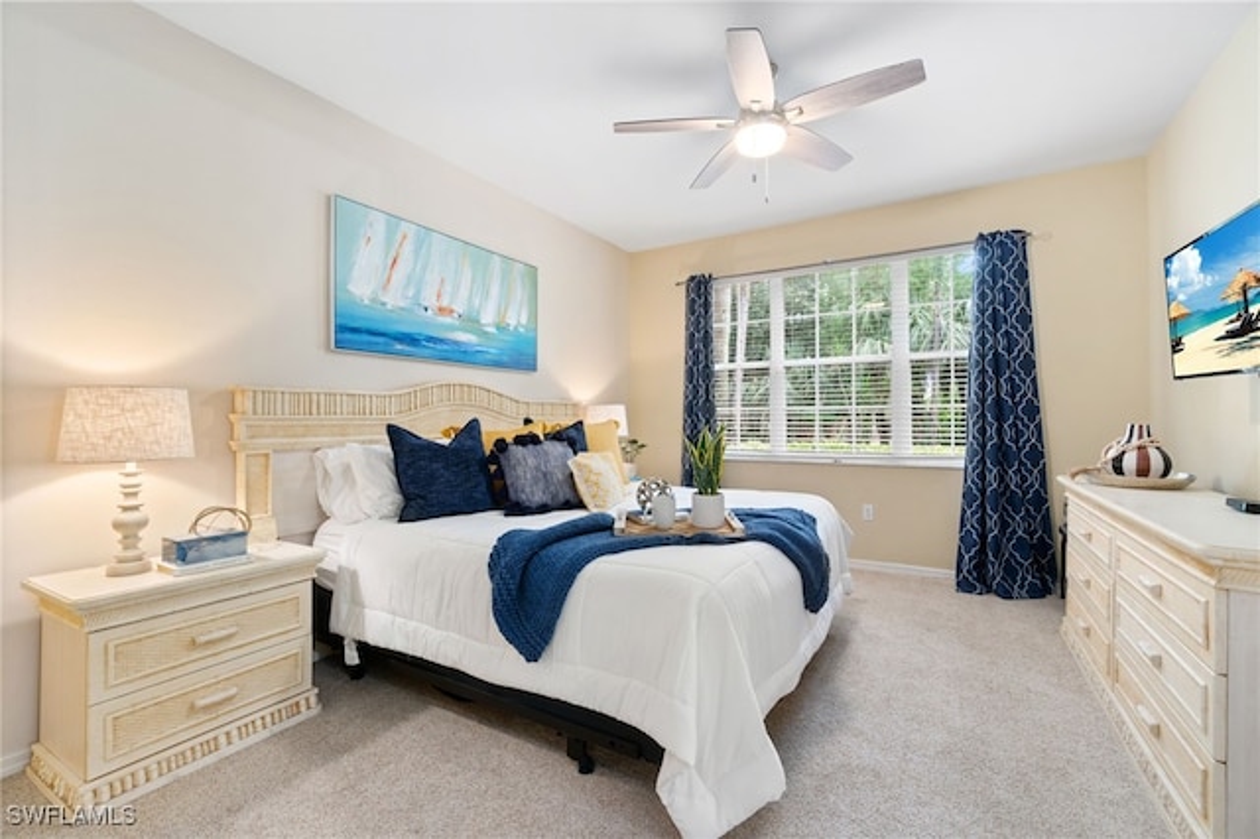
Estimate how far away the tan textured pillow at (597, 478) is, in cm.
293.8
